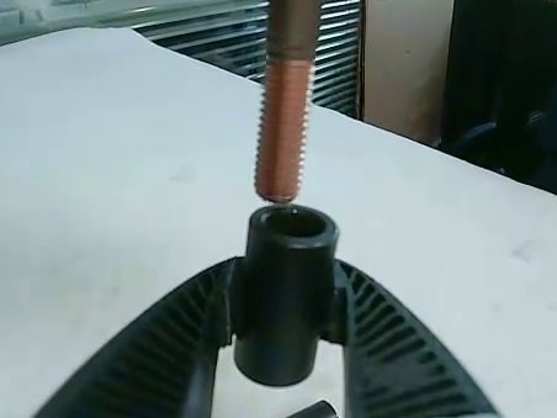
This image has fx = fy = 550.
Please identify which of the open sleeve at (288, 263) and the spot at (216, 149) is nearest the camera. Use a full sentence. -> Between the open sleeve at (288, 263) and the spot at (216, 149), the one that comes first in depth is the open sleeve at (288, 263).
distance camera the spot at (89, 158)
Use a full sentence. -> The spot at (89, 158) lies at roughly 46.0 cm from the camera.
Which is the more faraway one, the spot at (59, 270) or the spot at (80, 167)? Use a full sentence. -> Measured from the camera, the farther of the spot at (59, 270) and the spot at (80, 167) is the spot at (80, 167).
Distance between the spot at (38, 195) and the open sleeve at (288, 263) please
Use a full sentence. -> The spot at (38, 195) and the open sleeve at (288, 263) are 33.9 cm apart.
